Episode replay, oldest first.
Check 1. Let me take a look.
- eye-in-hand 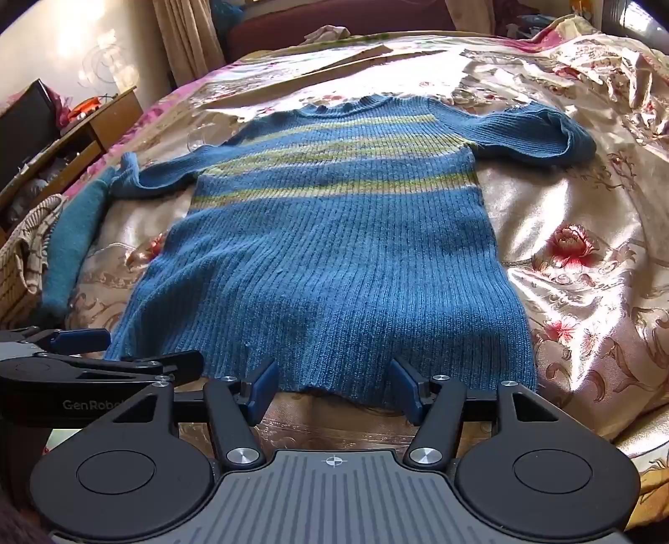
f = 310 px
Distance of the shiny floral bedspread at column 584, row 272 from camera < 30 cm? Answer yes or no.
Yes.

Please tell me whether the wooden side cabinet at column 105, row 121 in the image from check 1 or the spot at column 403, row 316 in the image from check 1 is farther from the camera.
The wooden side cabinet at column 105, row 121 in the image from check 1.

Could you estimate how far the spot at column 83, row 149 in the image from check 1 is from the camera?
101.5 cm.

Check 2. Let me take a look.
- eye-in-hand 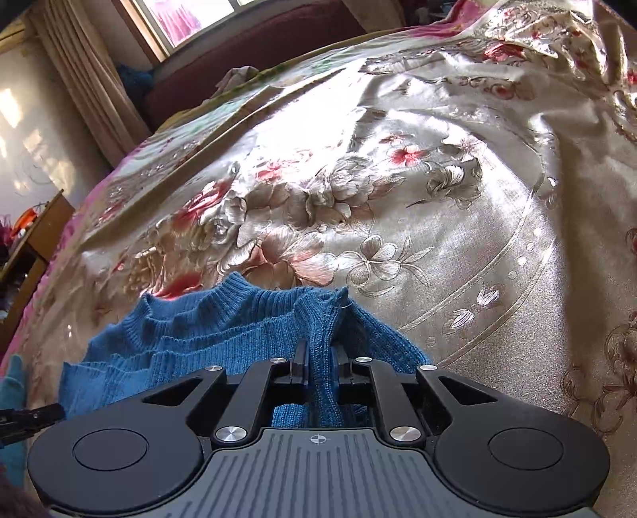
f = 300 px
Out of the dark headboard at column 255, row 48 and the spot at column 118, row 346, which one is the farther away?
The dark headboard at column 255, row 48.

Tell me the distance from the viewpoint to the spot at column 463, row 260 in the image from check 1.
22.2 cm.

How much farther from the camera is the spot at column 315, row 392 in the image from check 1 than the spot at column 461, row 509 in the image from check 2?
13.7 cm.

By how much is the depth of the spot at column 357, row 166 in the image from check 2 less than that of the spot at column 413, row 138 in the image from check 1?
6.3 cm.

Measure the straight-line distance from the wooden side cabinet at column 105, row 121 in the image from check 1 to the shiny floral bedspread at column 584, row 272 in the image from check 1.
176.8 cm.

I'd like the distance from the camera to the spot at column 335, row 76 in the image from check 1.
61.5 cm.

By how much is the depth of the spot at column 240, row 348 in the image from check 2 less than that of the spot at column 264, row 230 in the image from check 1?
12.3 cm.

